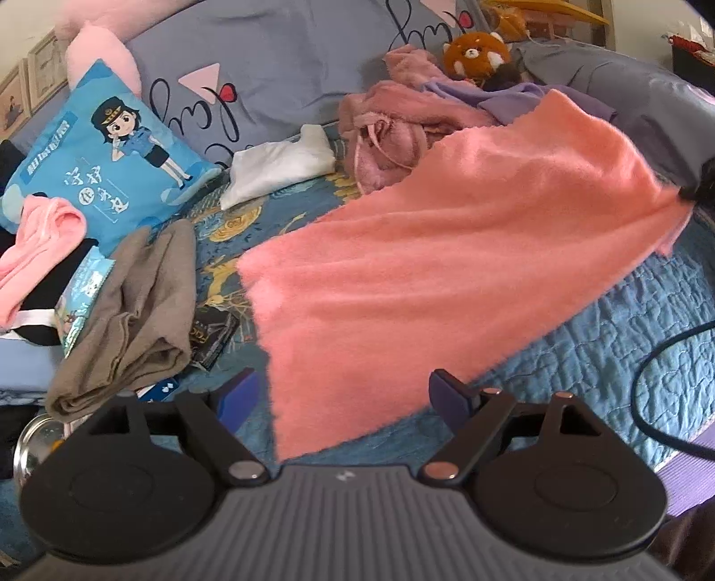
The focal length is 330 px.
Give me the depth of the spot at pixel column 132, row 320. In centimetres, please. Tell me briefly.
The camera is 33.1 cm from the spot at pixel column 132, row 320.
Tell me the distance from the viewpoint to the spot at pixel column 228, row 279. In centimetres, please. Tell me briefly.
It's roughly 39.0 cm from the lens.
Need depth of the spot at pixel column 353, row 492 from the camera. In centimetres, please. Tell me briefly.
Somewhere near 5.4 cm.
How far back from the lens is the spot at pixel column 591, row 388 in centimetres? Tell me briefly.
Depth: 19.2 cm.
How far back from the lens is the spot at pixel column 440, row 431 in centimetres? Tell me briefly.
About 20.6 cm.
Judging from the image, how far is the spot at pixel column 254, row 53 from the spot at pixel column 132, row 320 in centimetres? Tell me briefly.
It comes to 60.1 cm.
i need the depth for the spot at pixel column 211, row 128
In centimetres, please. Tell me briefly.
I'd say 63.7 cm.
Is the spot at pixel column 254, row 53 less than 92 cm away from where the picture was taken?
Yes
